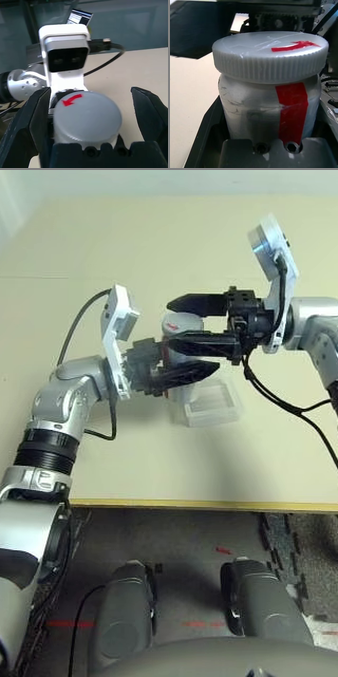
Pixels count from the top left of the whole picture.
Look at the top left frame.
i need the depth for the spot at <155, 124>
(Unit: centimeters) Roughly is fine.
9cm.
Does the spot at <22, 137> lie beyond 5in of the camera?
No.
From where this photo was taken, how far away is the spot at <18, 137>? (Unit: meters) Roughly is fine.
0.07m.
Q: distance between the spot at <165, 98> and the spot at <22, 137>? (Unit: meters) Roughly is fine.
0.41m.
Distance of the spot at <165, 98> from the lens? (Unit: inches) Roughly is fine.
15in.
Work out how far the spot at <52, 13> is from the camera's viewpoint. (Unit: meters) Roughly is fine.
0.83m.
